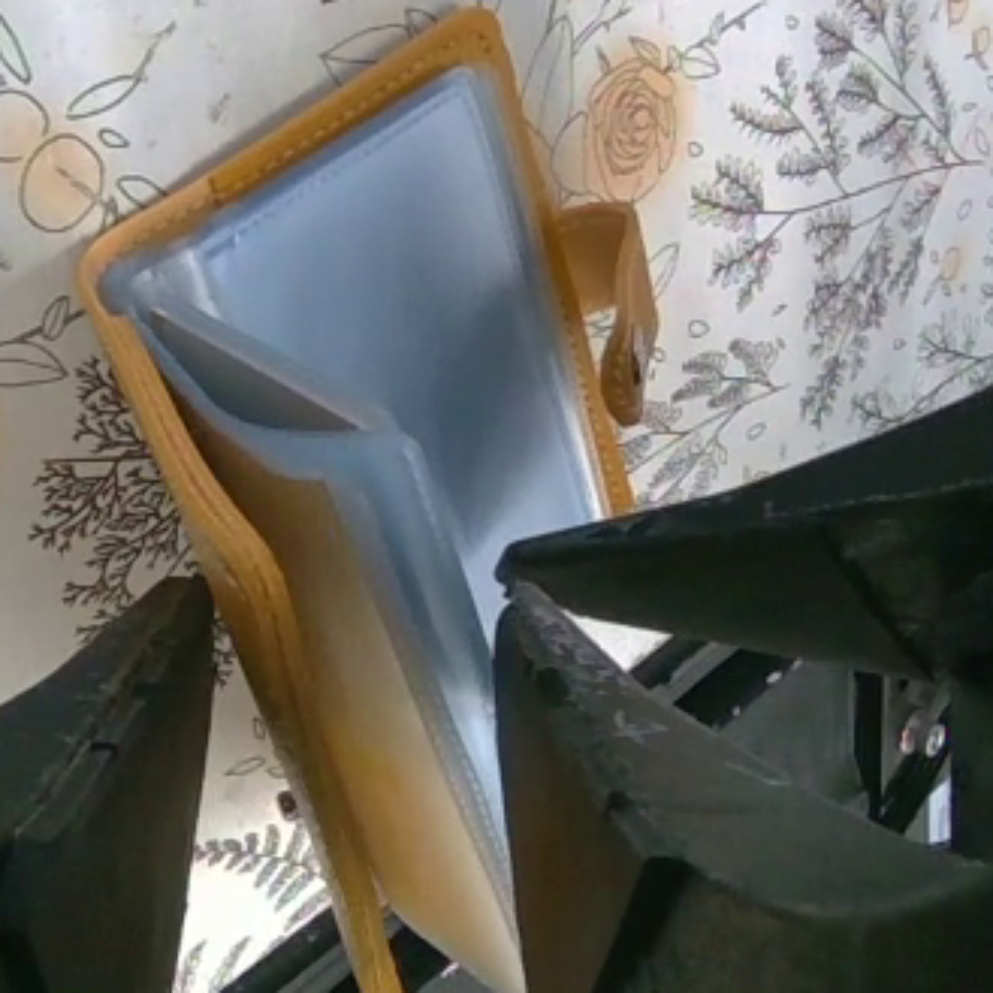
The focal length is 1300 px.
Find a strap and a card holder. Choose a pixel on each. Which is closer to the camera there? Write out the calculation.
Strap: pixel (602, 227), depth ≈ 21.7 cm
Card holder: pixel (336, 303), depth ≈ 18.8 cm
Compare the depths: 18.8 < 21.7
Closer to the camera: card holder
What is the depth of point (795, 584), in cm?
19.4
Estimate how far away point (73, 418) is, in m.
0.176
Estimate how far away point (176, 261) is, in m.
0.172
